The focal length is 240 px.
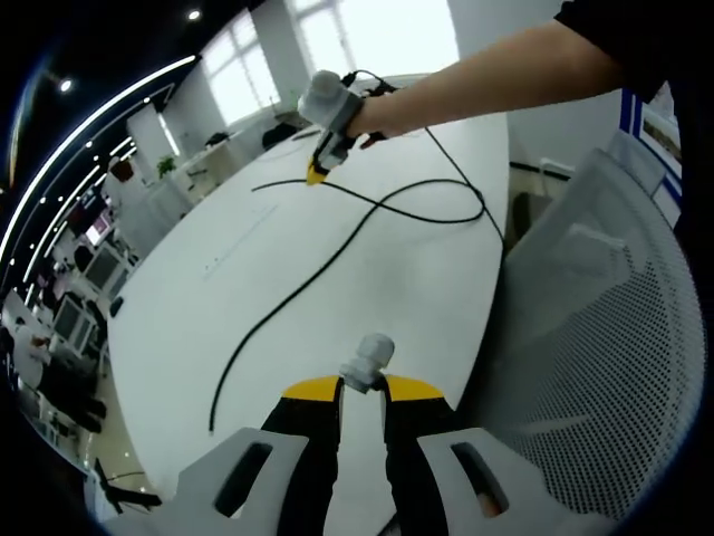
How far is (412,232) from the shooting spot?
420 mm

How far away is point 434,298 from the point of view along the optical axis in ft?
1.050

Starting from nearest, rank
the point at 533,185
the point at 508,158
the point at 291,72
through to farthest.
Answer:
the point at 508,158 < the point at 533,185 < the point at 291,72

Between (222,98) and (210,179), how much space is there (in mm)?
1607

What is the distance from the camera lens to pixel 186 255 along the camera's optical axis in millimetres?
593

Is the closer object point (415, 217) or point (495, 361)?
point (495, 361)

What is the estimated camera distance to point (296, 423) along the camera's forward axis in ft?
0.209

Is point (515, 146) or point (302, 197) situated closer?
point (302, 197)

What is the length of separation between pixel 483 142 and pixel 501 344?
707 millimetres

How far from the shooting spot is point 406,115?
9.72 inches

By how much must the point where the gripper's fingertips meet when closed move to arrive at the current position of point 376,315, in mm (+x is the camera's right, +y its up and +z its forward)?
(19, -4, 209)

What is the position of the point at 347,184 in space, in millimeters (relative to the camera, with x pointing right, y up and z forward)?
(-34, 225, 597)

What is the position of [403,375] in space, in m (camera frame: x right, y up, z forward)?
(0.051, -0.126, 0.261)

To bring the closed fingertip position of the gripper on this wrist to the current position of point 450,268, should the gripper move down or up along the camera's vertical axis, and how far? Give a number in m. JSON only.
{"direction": "up", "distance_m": 0.061}

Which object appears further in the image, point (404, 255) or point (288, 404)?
point (404, 255)

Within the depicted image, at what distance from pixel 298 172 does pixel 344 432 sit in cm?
76.9

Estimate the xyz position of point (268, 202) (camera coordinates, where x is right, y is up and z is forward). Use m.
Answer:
(-0.275, 0.201, 0.648)

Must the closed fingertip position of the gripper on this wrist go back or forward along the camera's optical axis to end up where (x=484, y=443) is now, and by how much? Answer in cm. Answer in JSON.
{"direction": "back", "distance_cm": 6.8}

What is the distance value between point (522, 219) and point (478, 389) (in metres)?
0.841

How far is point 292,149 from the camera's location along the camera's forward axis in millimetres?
1002

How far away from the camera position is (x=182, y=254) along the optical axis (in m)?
0.612

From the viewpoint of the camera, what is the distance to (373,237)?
433mm

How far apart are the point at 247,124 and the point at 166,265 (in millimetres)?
3382

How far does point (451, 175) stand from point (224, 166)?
3618 mm

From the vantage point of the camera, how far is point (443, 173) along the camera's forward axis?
539mm

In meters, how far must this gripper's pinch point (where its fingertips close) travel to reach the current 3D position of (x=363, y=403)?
0.164

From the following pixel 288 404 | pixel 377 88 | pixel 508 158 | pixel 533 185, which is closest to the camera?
pixel 288 404
